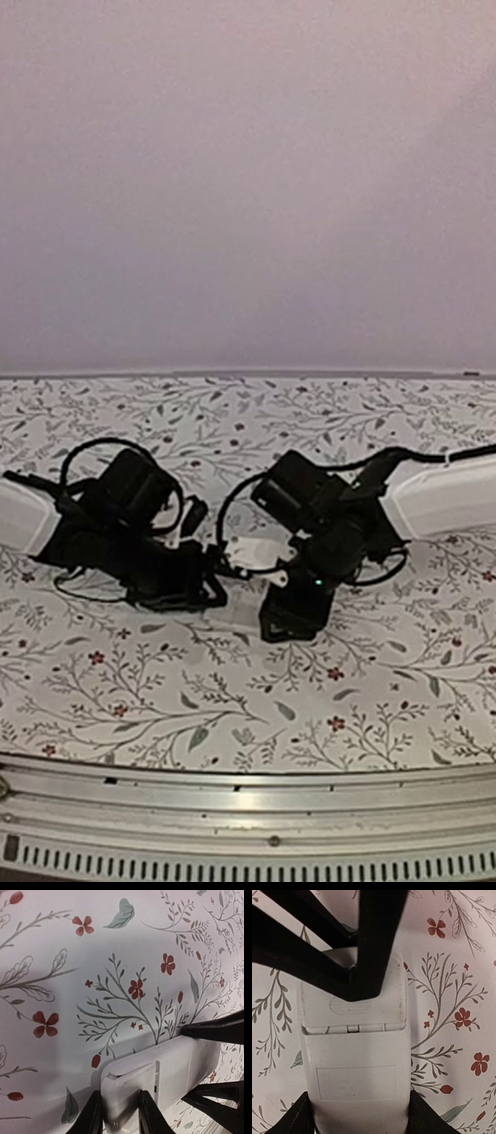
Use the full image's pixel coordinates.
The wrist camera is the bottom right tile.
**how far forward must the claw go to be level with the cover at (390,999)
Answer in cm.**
0.7

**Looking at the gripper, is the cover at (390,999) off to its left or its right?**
right

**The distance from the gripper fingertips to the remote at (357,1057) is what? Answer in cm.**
3.5

